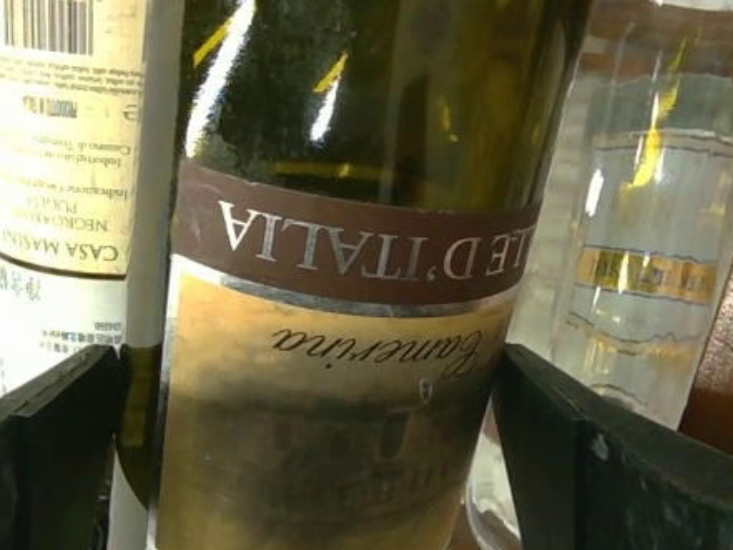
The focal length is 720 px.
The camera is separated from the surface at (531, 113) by 10 cm.
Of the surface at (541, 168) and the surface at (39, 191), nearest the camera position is the surface at (541, 168).
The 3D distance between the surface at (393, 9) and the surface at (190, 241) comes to 4 cm.
